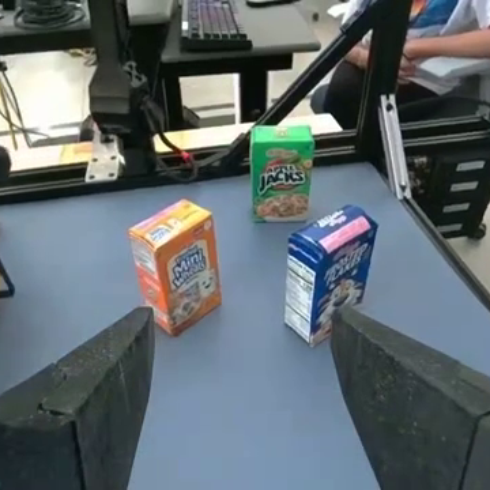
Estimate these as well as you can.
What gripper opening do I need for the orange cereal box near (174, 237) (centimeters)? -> Looks like 8.1 cm.
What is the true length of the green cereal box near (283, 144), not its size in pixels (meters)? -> Somewhere around 0.123 m.
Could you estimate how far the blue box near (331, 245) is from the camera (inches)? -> It's about 14.5 in away.
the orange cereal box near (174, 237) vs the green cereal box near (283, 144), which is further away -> I'd go with the green cereal box.
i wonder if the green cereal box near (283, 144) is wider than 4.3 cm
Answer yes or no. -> Yes
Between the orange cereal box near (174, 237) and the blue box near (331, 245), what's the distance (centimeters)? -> Around 13.5 cm, point to point.
